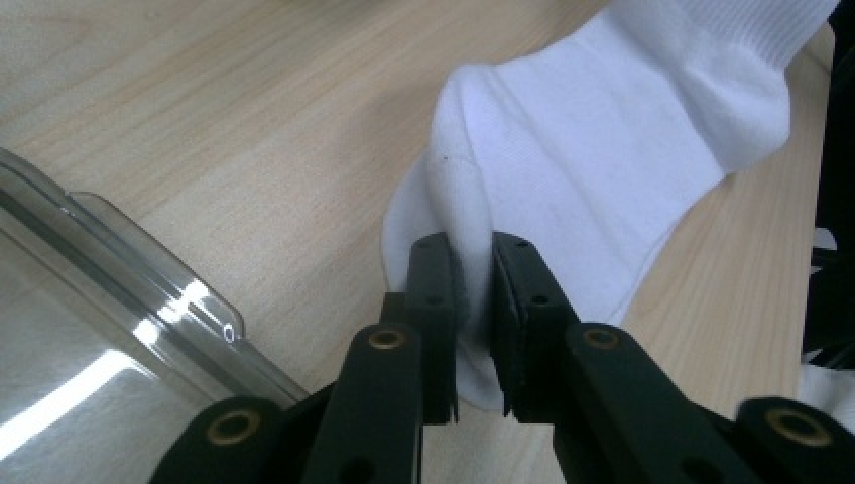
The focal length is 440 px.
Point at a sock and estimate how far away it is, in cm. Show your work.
Location: (605, 152)
Opposite edges: (503, 65), (676, 223)
Span in the image = sqrt((676 - 503)^2 + (223 - 65)^2) = 234 px
Physical span: about 8.6 cm
Distance from the camera = focal length * physical span / span in the image = 440 * 8.6 / 234 = 16.2 cm
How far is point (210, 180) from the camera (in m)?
0.104
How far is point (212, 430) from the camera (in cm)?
5.3
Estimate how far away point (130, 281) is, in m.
0.087
